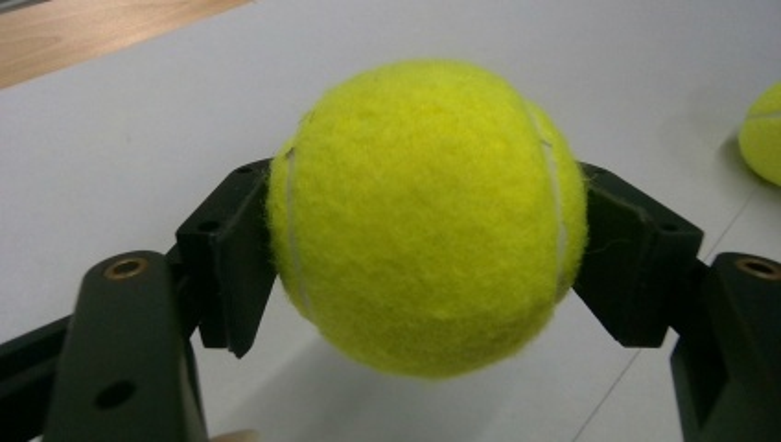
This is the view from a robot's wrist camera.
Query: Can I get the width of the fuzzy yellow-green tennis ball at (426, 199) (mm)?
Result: 64 millimetres
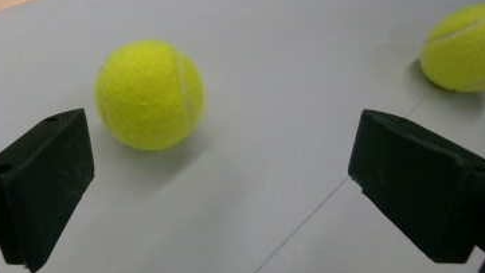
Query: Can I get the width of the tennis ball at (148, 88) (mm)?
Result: 60 millimetres
